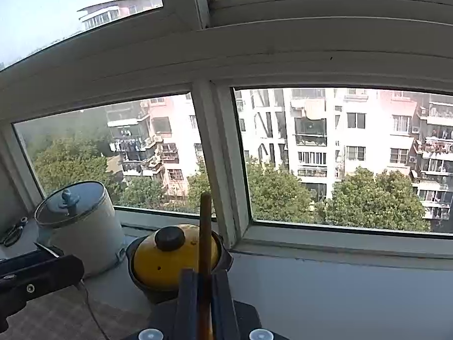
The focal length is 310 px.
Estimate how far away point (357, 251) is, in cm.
51.3
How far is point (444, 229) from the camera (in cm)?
45.1
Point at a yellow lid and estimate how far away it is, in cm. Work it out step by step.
Location: (169, 251)
Endpoints: (165, 227), (165, 289)
Size in the image = 289 - 227 = 62 px
True size: about 10.0 cm
Depth = focal length * true size / size in the image = 310 * 10.0 / 62 = 50.0 cm
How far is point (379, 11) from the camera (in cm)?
30.7
